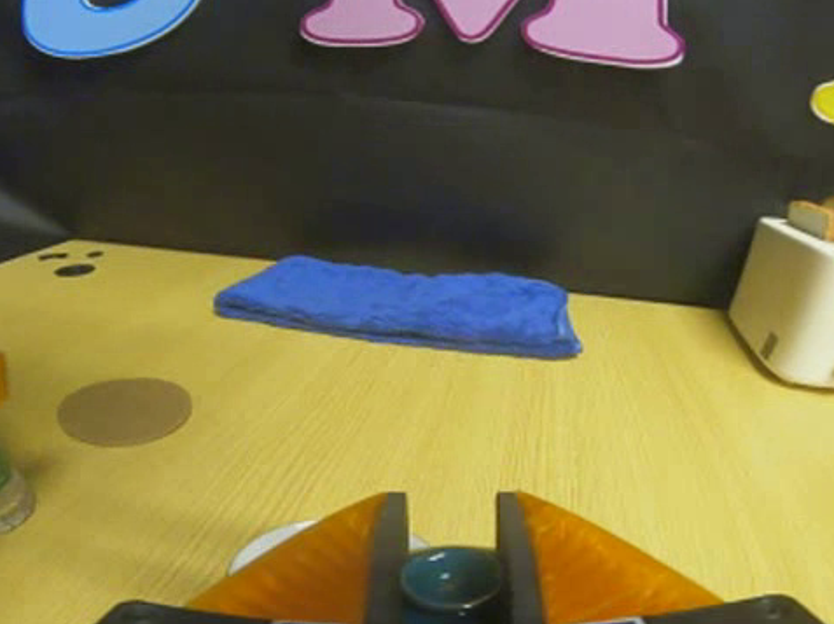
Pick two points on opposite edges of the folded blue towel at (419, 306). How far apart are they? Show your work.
Real span ≈ 33.4 cm
Edge pixels: (229, 287), (572, 322)
Span in pixels = √((572 - 229)² + (322 - 287)²) = 345 px
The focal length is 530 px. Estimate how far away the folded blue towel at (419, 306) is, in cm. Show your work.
Distance = focal length · real span / span in pixels = 530 · 33.4 / 345 = 51.3 cm
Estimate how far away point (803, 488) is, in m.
0.277
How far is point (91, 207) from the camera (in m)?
0.623
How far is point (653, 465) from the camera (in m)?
0.310
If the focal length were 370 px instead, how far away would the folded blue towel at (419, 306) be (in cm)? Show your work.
Distance = focal length · real span / span in pixels = 370 · 33.4 / 345 = 35.8 cm
